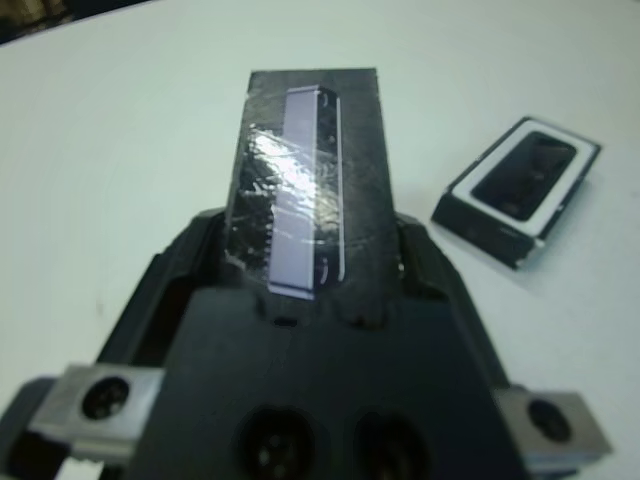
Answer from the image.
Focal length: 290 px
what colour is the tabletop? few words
white, slightly greenish

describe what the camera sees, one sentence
A black gripper has a dark, shiny box-like object with a pale device pictured on it between its jaws, and a smaller black box-like object with a white border on top sits to the right on a white surface.

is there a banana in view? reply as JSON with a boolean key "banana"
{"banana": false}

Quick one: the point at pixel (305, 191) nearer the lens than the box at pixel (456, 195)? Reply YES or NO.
YES

